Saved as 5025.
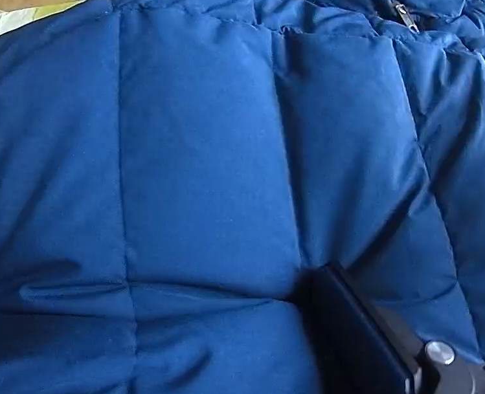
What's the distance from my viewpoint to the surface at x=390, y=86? ~13.2 cm
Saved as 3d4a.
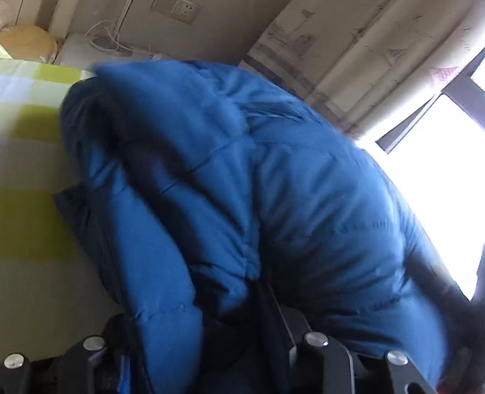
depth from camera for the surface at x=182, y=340 ~7.8 cm
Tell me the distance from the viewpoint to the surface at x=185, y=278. ~8.9 cm
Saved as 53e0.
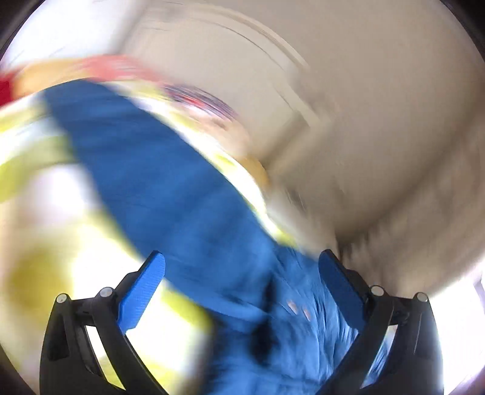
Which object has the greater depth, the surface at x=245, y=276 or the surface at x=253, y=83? the surface at x=253, y=83
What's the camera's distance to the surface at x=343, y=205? ~100.9 cm
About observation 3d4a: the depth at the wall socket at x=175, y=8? ~82.7 cm
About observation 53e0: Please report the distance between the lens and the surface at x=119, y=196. ~14.8 cm
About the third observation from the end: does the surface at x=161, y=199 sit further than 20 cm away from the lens no
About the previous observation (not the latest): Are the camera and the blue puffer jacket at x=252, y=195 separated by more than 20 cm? no
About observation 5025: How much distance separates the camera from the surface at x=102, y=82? ~11.3 cm
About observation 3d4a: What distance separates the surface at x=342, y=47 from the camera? ~72.6 cm
